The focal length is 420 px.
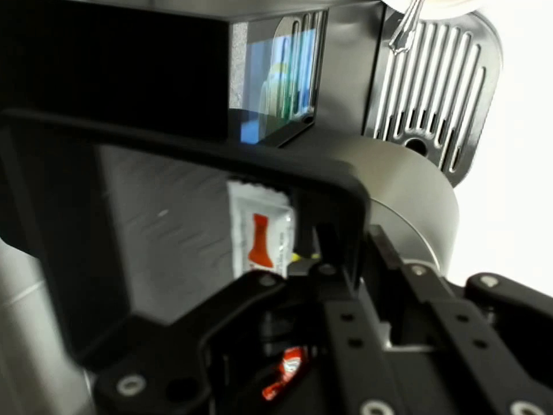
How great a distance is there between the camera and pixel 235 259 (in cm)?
21.7

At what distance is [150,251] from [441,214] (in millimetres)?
177

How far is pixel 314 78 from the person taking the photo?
0.992 feet

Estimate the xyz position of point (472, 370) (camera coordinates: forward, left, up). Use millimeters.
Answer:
(79, -36, -30)

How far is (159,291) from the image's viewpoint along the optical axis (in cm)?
25.9

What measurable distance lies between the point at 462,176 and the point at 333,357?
428mm

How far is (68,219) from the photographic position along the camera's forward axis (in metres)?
0.219

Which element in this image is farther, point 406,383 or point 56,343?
point 56,343

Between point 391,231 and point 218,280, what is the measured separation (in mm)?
99

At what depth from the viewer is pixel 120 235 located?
0.245m

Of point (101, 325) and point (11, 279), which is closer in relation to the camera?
point (101, 325)

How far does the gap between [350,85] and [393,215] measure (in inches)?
7.92

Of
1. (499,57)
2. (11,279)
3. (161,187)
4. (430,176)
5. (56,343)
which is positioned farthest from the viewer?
(56,343)

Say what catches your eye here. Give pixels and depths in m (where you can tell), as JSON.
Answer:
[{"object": "red packet", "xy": [286, 369]}, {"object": "white sachet", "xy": [261, 227], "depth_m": 0.199}]

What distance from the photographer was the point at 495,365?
0.266ft

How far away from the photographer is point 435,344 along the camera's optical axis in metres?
0.096

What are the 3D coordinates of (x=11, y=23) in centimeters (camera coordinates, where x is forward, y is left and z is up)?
(24.3, 15.3, 10.7)

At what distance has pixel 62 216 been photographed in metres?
0.216
